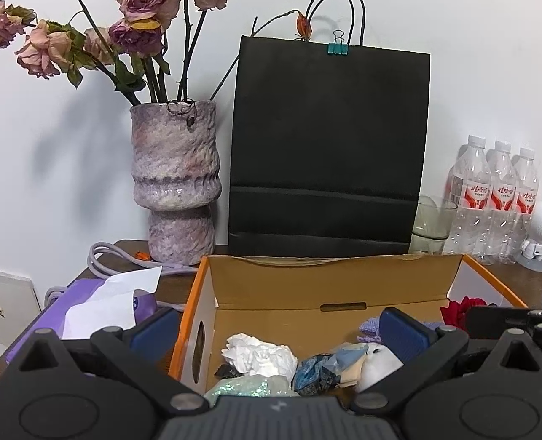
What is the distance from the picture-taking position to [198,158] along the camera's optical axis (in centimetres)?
41.3

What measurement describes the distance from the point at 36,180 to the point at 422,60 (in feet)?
2.472

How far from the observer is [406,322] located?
112mm

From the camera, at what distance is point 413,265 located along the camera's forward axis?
1.168ft

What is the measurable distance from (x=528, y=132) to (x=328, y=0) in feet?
1.471

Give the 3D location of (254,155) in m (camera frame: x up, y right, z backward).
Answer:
(0.082, -0.021, -0.397)

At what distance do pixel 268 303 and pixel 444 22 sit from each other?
1.756 ft

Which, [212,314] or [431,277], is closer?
[212,314]

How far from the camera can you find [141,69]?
1.185ft

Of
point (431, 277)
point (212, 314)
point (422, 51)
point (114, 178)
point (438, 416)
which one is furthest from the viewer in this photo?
point (114, 178)

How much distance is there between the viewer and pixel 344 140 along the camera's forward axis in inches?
15.27

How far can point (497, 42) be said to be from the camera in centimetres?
39.7

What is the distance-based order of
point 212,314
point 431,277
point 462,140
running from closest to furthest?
1. point 212,314
2. point 431,277
3. point 462,140

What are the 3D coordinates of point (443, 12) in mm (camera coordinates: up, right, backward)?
(365, 292, -395)

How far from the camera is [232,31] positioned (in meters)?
0.442

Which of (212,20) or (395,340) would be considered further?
(212,20)

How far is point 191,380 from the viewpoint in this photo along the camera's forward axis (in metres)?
0.205

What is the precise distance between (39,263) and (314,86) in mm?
733

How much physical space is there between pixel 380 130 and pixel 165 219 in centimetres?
32.0

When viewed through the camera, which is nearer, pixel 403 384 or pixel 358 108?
pixel 403 384

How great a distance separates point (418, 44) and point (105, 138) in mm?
579

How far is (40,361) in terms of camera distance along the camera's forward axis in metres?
0.069

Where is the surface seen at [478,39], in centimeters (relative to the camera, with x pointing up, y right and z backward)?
(32.9, 36.5, -40.3)
